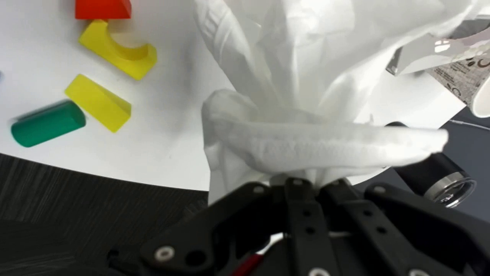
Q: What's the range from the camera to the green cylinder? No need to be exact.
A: It's about 29 centimetres away.
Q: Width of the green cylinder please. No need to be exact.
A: I'd estimate 3 centimetres.
